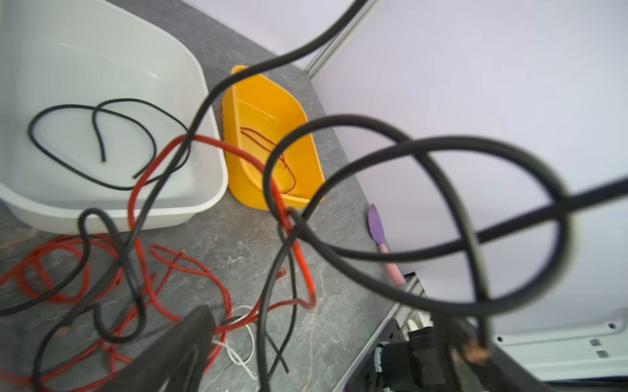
the yellow bin @ (262, 113) horizontal offset from tool tip ... left 110 millimeters
side offset from the jaws to the white plastic tub @ (81, 53) ... left 273 millimeters
EE-frame vertical error the white plastic tub @ (81, 53) ... up 108 millimeters
Up/down to aim the jaws at the yellow bin @ (262, 113) (camera frame) ... up
